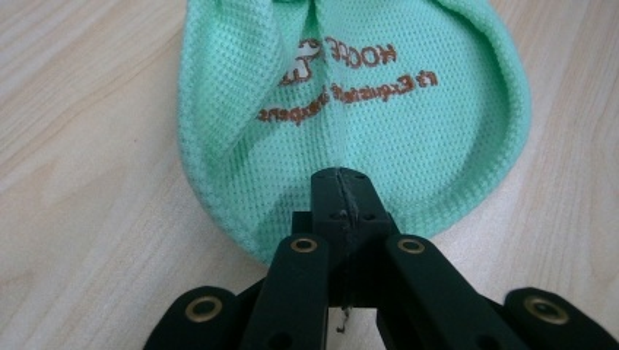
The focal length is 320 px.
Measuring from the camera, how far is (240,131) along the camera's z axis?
95 mm

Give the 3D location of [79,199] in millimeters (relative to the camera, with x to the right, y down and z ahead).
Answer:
(-80, 8, 109)

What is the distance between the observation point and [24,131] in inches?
4.51

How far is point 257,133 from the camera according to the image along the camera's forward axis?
0.10m

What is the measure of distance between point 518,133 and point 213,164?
117 millimetres

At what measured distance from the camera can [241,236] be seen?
91mm

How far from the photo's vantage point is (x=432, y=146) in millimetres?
114

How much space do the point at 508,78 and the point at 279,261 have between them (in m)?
0.12

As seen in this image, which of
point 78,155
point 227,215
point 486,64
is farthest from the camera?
point 486,64

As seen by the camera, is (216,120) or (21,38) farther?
(21,38)

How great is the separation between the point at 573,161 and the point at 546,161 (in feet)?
0.04

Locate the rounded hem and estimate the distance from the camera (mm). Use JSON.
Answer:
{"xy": [219, 203], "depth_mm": 91}

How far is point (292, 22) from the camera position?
11.0cm

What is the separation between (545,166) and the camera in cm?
12.7

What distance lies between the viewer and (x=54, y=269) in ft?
0.33

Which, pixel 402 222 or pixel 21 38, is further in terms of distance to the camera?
pixel 21 38

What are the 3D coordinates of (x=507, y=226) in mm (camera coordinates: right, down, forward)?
(74, 19, 118)

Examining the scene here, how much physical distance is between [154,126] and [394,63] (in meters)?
0.10
